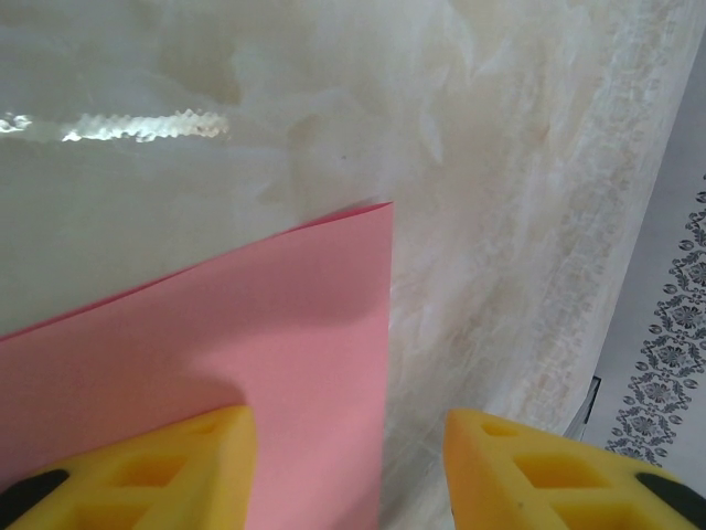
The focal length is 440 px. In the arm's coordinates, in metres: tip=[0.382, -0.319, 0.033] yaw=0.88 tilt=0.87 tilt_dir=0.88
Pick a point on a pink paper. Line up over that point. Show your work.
Pink paper: pixel (273, 326)
Going straight down, the gripper lands at: (290, 388)
Gap right in the picture: about -0.003 m
Gap up in the picture: about 0.019 m
Picture right, in the arm's axes = (cos(yaw), sin(yaw)) = (cos(0.88), sin(0.88)) = (0.637, 0.771)
Picture up, in the arm's axes = (-sin(yaw), cos(yaw)) = (-0.771, 0.637)
Move = gap right * picture right + gap up * picture up = -0.003 * (0.637, 0.771) + 0.019 * (-0.771, 0.637) = (-0.017, 0.010) m
Goal = tip + move = (0.382, -0.319) + (-0.017, 0.010) = (0.365, -0.309) m
Distance to move = sqrt((-0.017)^2 + 0.010^2) = 0.01972 m
Lined up already (within 0.02 m)? 0.01972 < 0.02, so yes
